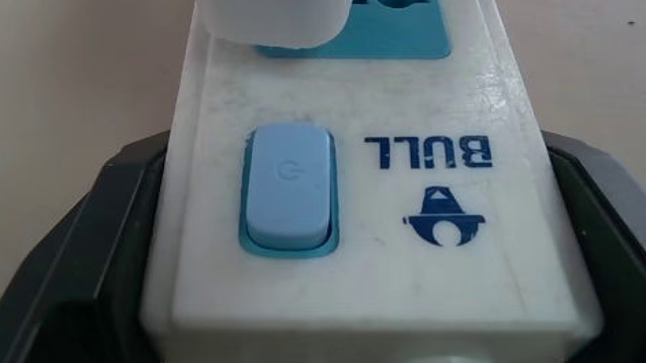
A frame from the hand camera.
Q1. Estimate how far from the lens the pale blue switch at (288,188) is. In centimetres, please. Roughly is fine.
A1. 7cm.

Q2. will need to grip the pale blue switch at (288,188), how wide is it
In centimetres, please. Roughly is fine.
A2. 1cm.

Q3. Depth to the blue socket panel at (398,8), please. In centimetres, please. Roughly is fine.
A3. 10cm.

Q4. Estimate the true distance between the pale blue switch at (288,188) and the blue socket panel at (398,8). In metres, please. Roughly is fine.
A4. 0.05m.

